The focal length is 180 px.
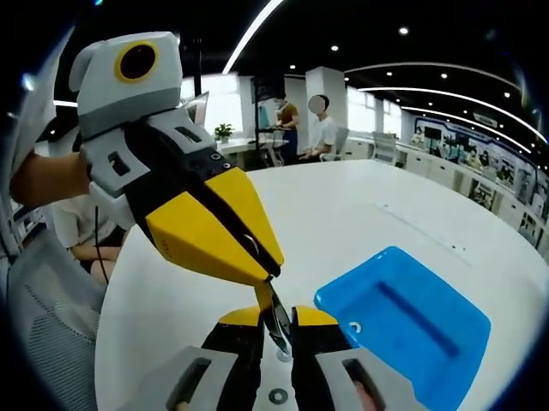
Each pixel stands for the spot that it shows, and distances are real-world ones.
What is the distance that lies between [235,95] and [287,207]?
442.0 cm

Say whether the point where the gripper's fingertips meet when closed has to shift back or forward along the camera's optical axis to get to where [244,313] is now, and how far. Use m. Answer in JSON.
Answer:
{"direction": "back", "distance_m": 0.036}

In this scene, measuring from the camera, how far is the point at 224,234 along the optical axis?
0.213 feet

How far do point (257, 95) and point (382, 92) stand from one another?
467.4 cm

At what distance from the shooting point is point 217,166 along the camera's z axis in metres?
0.082

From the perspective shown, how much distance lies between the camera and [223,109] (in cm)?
358.9

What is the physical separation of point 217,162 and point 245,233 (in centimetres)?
4.1

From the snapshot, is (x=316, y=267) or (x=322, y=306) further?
(x=316, y=267)

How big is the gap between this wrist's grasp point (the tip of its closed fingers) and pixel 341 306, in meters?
0.082

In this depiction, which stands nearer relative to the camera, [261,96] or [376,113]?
[261,96]

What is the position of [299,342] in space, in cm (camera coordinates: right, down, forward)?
(1.0, 5.4, 6.5)

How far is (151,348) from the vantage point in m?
0.119

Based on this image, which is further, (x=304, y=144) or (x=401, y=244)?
(x=304, y=144)

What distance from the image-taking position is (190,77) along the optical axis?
2.758m

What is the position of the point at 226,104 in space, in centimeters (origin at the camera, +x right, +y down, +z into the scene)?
(-118.5, -269.6, 357.4)

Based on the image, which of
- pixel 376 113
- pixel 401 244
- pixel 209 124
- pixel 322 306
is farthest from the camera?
pixel 376 113

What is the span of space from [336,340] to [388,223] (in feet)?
1.075

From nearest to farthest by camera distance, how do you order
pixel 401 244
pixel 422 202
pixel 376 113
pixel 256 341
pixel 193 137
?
pixel 256 341
pixel 193 137
pixel 401 244
pixel 422 202
pixel 376 113

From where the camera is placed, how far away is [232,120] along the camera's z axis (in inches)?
148.15

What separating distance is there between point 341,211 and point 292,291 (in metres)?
0.235

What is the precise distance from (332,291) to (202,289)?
0.516ft

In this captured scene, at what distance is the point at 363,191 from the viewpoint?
1.573 feet

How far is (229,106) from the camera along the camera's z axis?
3.616 meters

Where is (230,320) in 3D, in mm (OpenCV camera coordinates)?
(-24, 54, 81)

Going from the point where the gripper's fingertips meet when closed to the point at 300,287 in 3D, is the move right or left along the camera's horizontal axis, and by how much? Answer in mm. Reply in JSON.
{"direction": "right", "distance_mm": 25}

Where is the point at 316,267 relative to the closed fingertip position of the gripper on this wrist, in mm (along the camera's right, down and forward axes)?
(50, 6, 109)

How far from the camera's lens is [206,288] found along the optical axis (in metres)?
0.205
